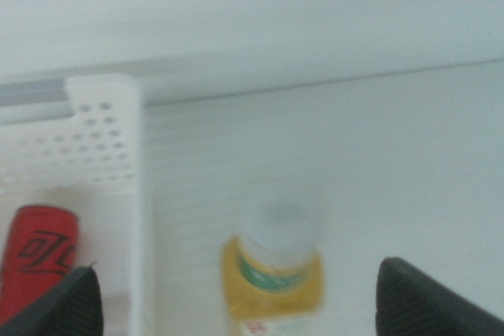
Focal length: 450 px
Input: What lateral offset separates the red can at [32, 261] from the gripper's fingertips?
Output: Maybe 15.4 cm to the left.
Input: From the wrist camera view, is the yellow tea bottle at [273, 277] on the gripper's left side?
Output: No.
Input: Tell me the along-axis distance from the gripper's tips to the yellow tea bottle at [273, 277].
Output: The yellow tea bottle at [273, 277]: 9.1 cm.
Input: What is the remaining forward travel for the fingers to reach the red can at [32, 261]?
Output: Roughly 20.7 cm ahead of the tips.
